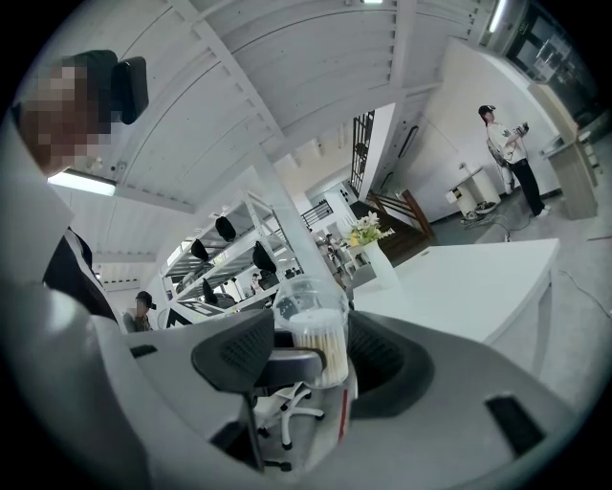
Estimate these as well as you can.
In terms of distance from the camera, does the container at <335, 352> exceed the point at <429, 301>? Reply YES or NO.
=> NO
